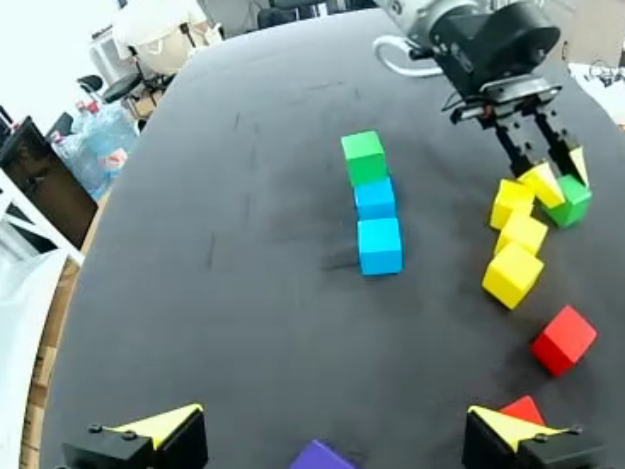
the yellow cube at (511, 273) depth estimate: 0.222 m
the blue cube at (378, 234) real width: 0.030 m
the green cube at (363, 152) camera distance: 0.264 m
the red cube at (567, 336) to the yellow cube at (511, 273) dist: 0.058 m
